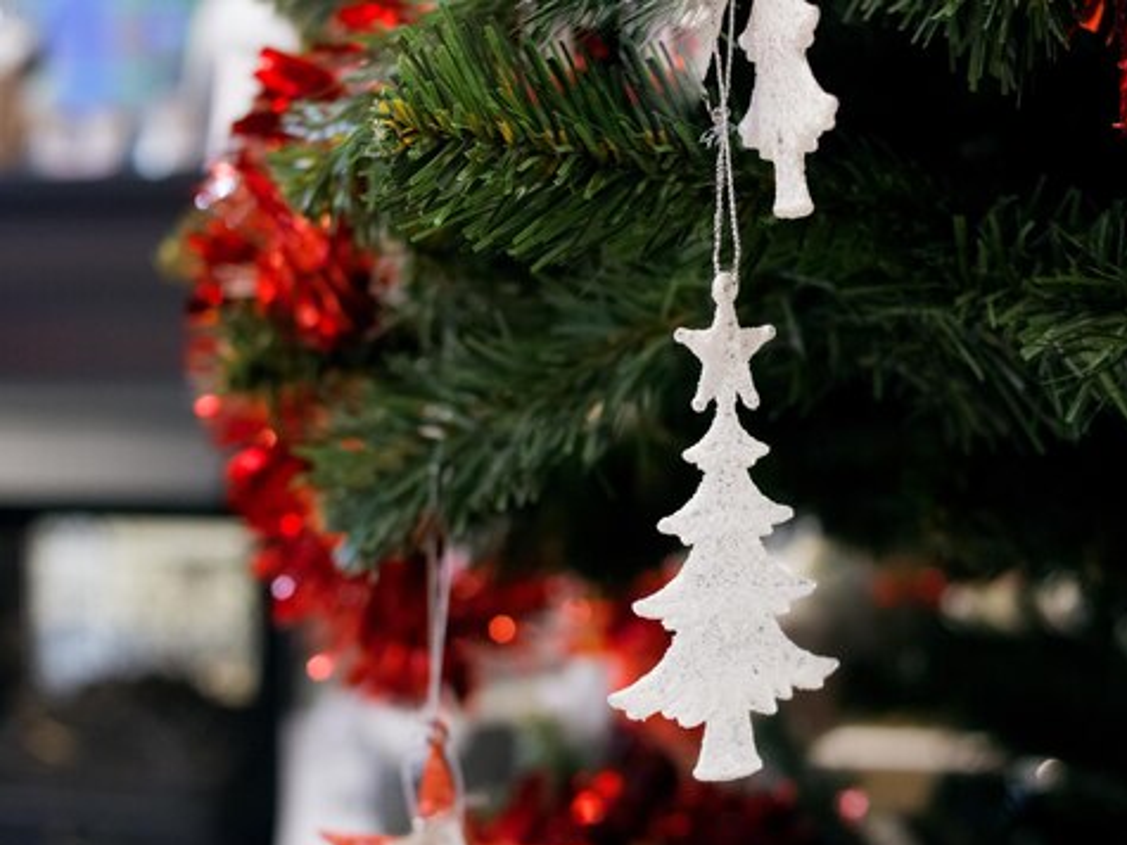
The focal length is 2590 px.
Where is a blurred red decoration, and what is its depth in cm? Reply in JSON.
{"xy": [482, 843], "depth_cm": 77.1}
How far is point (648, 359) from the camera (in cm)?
68.9
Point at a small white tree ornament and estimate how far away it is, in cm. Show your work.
Position in the image: (724, 573)
Edges: (720, 777), (729, 274)
Size in the image = sqrt((729 - 720)^2 + (777 - 274)^2) = 503 px
True size ≈ 11.9 cm
Distance from the camera = focal length * true size / size in the image = 2590 * 11.9 / 503 = 61.3 cm
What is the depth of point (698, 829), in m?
0.944
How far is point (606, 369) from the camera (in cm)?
69.5
